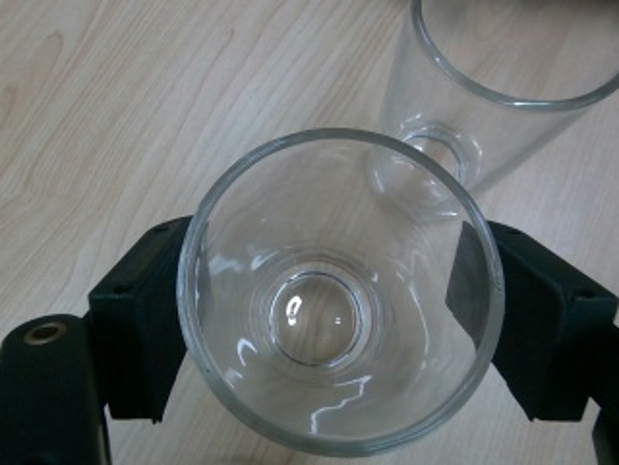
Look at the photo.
Measured from the camera, pixel [581, 138] is 22.6 cm away.
From the lens, pixel [144, 332] is about 7.1 cm away.
The estimated depth of pixel [171, 322] from the camera is 8.4 cm.
Pixel [308, 297] has a depth from the camera of 18.3 cm.
